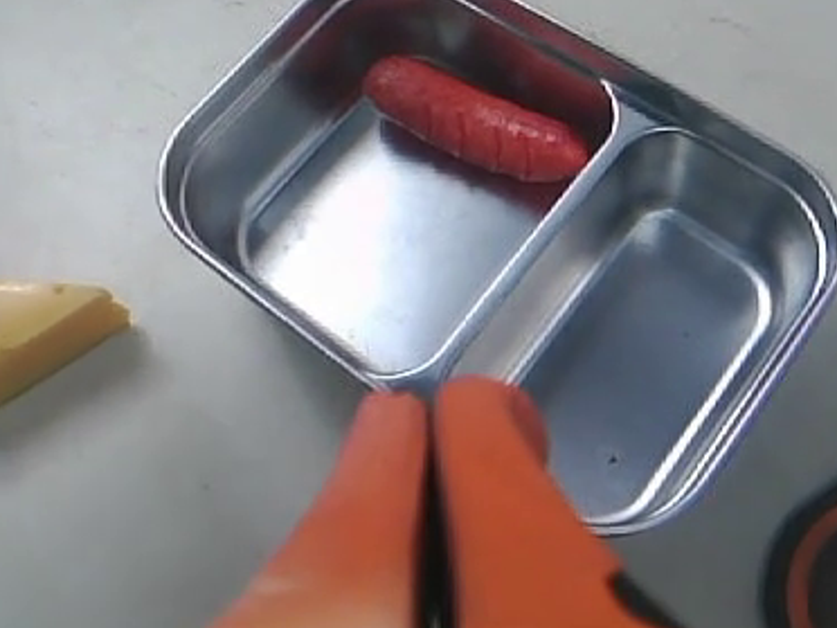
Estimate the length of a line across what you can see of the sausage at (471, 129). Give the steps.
True size ≈ 2.8 cm
Endpoints: (459, 158), (487, 95)
Size in the image = √((487 − 459)² + (158 − 95)²) = 69 px
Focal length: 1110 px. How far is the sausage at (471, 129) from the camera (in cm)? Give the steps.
Distance = focal length × true size ÷ size in the image = 1110 × 2.8 ÷ 69 = 45.0 cm
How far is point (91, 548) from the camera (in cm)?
40.2
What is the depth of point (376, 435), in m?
0.104
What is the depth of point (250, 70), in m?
0.428
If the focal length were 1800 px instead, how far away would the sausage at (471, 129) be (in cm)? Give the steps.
Distance = focal length × true size ÷ size in the image = 1800 × 2.8 ÷ 69 = 73.0 cm
